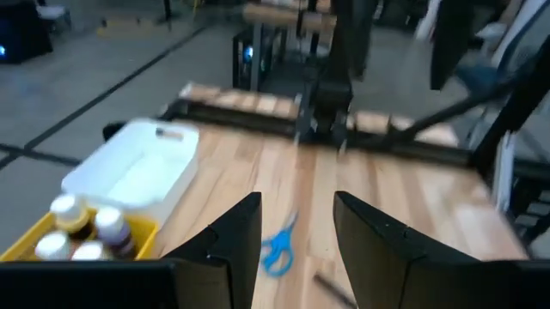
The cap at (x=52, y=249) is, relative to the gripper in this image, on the left.
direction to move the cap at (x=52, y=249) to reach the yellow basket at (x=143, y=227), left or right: right
